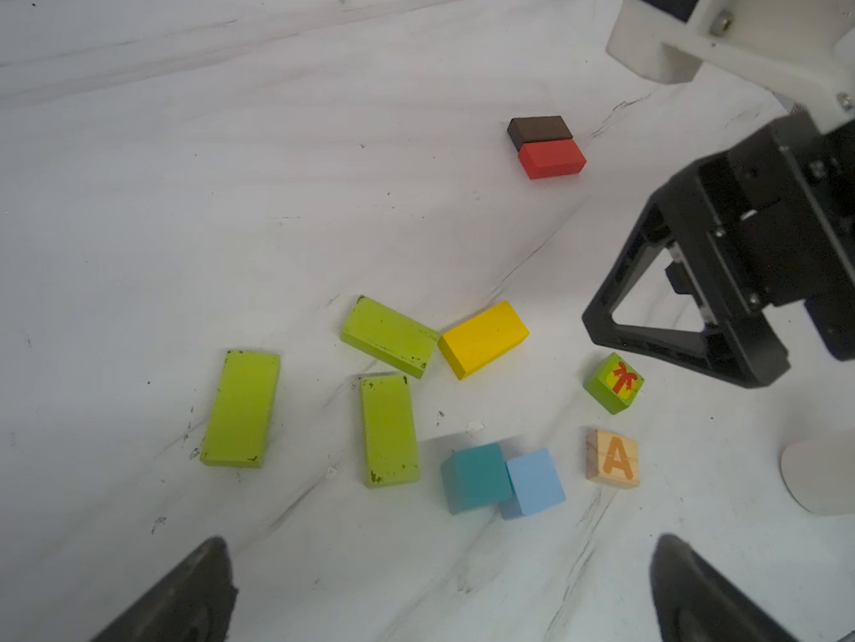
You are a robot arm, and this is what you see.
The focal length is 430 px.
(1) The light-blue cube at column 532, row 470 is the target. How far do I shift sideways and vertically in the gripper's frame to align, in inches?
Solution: right by 2.1 in, then down by 4.0 in
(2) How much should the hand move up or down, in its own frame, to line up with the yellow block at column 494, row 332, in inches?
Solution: down by 2.3 in
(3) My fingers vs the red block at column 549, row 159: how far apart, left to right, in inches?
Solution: right by 4.1 in
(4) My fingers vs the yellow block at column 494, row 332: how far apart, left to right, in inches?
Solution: right by 1.5 in
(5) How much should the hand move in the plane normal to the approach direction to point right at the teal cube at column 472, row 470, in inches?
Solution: right by 0.7 in, then down by 3.7 in
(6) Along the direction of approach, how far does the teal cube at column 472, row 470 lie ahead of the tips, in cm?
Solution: 12.0 cm
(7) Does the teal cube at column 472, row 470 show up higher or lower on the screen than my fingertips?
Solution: higher
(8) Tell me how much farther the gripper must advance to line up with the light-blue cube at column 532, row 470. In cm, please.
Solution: 12.6 cm
